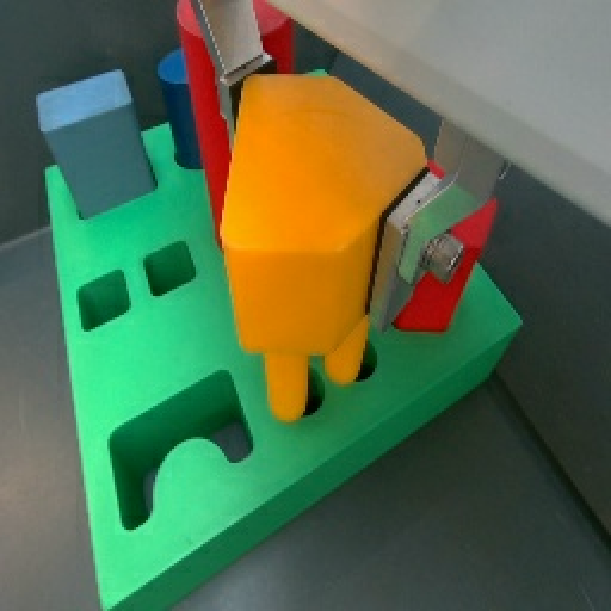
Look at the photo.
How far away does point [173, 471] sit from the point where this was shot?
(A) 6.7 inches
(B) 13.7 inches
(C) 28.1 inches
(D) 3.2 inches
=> (A) 6.7 inches
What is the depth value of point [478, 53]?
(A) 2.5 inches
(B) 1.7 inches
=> (A) 2.5 inches
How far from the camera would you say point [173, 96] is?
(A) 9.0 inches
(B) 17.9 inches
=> (A) 9.0 inches
